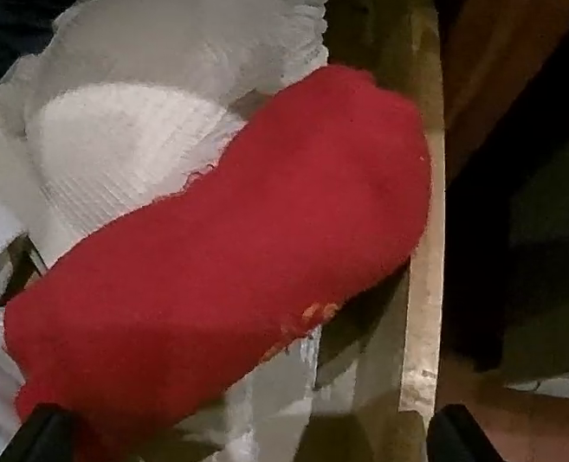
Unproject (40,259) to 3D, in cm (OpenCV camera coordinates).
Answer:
(-8.7, 1.0, 17.6)

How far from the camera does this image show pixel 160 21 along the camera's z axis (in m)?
0.165

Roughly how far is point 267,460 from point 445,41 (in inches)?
6.72

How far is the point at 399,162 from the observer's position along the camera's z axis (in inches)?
4.70

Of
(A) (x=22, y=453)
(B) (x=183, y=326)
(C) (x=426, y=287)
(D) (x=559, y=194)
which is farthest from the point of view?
(D) (x=559, y=194)

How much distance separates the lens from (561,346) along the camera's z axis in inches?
11.33

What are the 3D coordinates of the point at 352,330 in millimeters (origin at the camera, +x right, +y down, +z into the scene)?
(26, 38, 202)

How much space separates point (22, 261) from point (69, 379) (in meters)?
0.080

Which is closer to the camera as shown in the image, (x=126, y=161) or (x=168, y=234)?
(x=168, y=234)

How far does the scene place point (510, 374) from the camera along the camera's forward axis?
1.147ft

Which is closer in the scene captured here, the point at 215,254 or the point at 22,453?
the point at 22,453

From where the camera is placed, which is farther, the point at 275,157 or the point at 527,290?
the point at 527,290

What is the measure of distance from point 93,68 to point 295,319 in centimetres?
10.6

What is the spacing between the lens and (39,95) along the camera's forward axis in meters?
0.174

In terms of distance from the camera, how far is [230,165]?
12.7cm

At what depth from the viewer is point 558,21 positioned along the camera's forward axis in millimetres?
147

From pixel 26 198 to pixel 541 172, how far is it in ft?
1.104

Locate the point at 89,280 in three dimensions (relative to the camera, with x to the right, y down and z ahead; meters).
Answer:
(-0.047, 0.012, 0.122)

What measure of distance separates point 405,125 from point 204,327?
2.56 inches

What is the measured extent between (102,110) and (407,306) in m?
0.107

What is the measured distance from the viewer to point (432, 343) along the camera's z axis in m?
0.136

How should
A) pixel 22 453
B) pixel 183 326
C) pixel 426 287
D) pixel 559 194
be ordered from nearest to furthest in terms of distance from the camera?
pixel 22 453, pixel 183 326, pixel 426 287, pixel 559 194

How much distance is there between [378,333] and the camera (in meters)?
0.171
